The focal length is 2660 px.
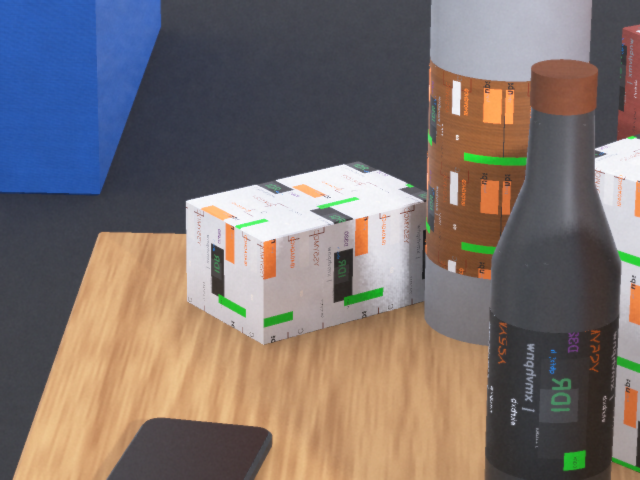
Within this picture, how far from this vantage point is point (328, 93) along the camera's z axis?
4.405 m

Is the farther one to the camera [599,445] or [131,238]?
[131,238]

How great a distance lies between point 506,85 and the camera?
1431mm

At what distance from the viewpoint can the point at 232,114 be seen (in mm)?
4296

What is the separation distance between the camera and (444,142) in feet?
4.798

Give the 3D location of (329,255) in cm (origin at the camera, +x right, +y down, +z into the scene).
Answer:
(0.5, 0.9, 149.3)

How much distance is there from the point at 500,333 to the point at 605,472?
0.087 m

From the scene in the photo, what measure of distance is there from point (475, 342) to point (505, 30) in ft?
0.599

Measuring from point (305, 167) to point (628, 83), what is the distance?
2.609m

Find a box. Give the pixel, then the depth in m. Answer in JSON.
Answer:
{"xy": [307, 251], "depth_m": 1.483}

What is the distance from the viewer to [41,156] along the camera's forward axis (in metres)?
3.910

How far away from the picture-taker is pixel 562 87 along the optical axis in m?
1.182

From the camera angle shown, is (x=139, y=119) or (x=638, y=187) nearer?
(x=638, y=187)

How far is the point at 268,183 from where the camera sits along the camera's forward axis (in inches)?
60.99

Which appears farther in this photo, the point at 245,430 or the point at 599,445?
the point at 245,430

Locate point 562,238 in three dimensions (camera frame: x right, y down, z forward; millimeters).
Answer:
(109, -1, 1199)

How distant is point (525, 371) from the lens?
1218 mm

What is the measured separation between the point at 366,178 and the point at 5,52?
2.359 m
